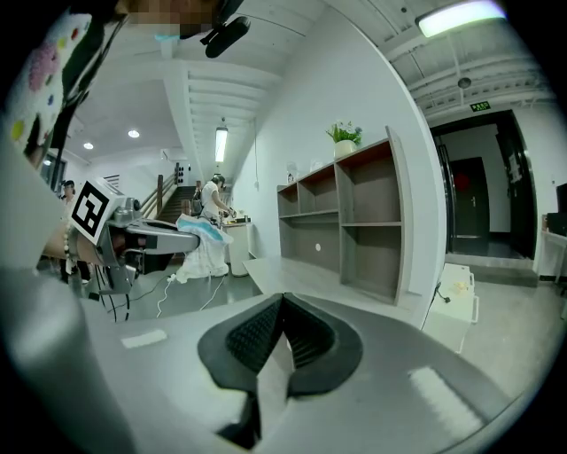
Does pixel (250,117) fall at a range of less than 1 metre from the camera?
No
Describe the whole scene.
This is a wide fisheye view of a bright indoor room with white walls, seen past a gripper with dark, ridged jaws. A grey shelf unit stands on a pale surface against the wall, and people and a staircase are visible in the background on the left. A dark doorway is on the right.
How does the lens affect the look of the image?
Strong fisheye distortion with dark corners
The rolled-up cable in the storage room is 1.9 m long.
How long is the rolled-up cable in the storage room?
1.9 m
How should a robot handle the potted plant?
Grip the pot gently and keep it upright
